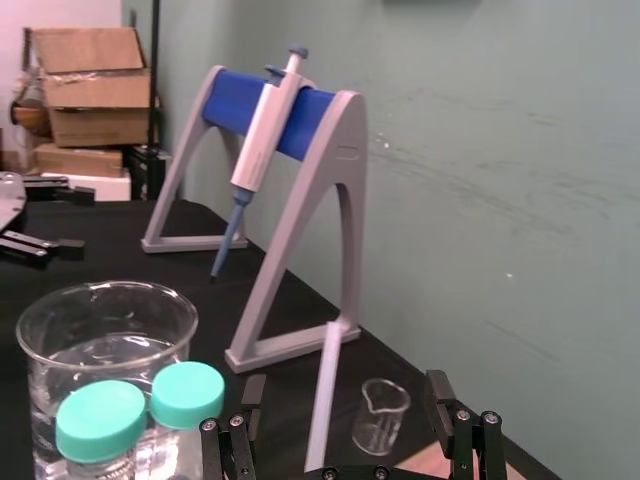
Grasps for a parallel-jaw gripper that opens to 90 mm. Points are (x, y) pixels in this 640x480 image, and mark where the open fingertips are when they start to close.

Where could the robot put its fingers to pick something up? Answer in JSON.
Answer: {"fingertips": [[343, 407], [411, 435]]}

